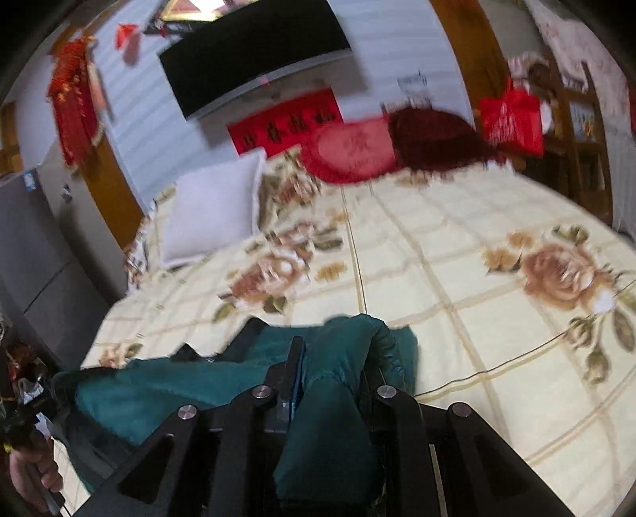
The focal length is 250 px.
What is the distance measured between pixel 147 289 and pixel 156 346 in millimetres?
424

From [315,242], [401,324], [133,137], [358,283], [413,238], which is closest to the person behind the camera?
[401,324]

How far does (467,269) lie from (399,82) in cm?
99.9

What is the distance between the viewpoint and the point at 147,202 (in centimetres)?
104.6

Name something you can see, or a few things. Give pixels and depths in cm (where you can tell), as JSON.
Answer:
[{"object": "black television", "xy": [254, 51]}, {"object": "red banner", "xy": [286, 123], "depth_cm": 90.1}, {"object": "red bag", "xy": [512, 119]}]

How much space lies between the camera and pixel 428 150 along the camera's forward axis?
789 mm

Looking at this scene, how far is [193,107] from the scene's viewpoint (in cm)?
71.6

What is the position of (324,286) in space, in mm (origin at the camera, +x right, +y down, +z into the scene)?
(7, 7, 383)

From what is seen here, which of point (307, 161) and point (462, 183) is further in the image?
point (307, 161)

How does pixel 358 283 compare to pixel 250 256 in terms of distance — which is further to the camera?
pixel 250 256

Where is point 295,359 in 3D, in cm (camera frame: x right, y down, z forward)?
(-1.0, 3.1, 9.7)

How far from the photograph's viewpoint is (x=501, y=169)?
53.3cm

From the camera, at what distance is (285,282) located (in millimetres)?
434

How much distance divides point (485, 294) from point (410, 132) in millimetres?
865

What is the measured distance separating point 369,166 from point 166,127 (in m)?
0.977

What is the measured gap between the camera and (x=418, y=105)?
0.833m

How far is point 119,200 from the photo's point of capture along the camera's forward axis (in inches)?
38.76

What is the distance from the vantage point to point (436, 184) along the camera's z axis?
1.852 ft
